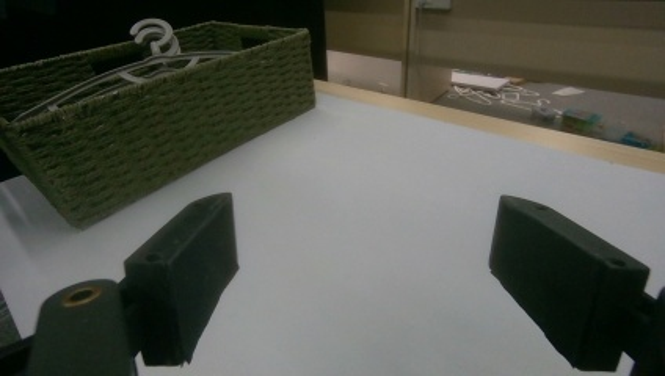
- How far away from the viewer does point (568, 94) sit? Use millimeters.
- Around 2082 millimetres.
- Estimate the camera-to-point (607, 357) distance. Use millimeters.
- Around 71 millimetres.
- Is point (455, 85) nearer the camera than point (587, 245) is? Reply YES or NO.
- NO.
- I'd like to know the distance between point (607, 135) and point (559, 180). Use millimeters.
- Around 1717 millimetres.
